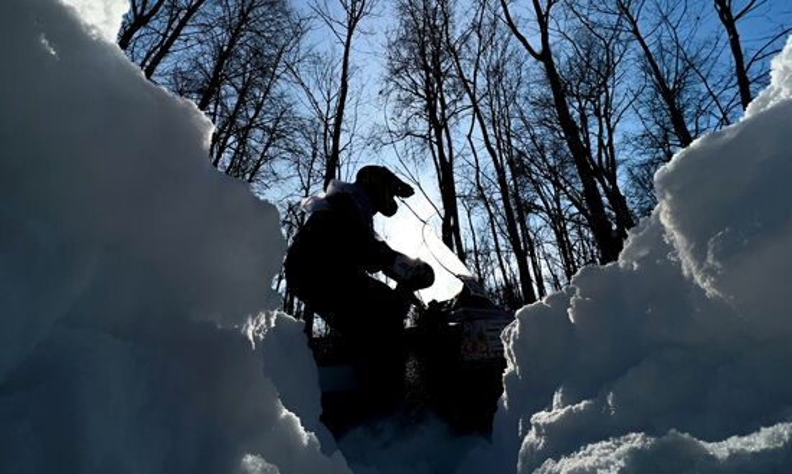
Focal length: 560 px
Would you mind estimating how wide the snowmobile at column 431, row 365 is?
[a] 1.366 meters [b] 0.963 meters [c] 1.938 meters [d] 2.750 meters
b
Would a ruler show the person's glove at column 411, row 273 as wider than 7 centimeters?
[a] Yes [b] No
a
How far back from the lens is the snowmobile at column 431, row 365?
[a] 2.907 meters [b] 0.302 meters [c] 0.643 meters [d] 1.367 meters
a
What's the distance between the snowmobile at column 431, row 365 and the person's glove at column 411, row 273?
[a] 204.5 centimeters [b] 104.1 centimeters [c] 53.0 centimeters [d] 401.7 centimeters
c
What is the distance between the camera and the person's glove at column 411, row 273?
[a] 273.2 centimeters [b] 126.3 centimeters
a
